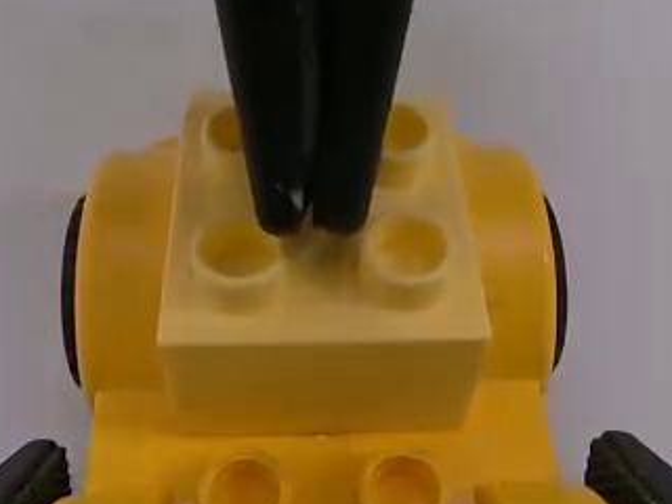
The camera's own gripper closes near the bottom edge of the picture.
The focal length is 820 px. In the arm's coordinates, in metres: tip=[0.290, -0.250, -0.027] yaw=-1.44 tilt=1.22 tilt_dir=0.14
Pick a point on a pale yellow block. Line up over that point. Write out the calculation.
Pale yellow block: at (324, 355)
Where the gripper would land: (335, 483)
Gap right in the image ≈ -0.001 m
Gap up in the image ≈ 0.001 m
Image right, in the arm's axes = (cos(yaw), sin(yaw)) = (cos(-1.44), sin(-1.44)) = (0.130, -0.991)
Image up, in the arm's axes = (-sin(yaw), cos(yaw)) = (0.991, 0.130)
Move = gap right × image right + gap up × image up = -0.001 × (0.130, -0.991) + 0.001 × (0.991, 0.130) = (0.001, 0.001) m
Target = tip + move = (0.290, -0.250) + (0.001, 0.001) = (0.291, -0.249) m
Distance to move = √(0.001² + 0.001²) = 0.001 m
Already lined up (within 0.02 m)? 0.001 < 0.02, so yes
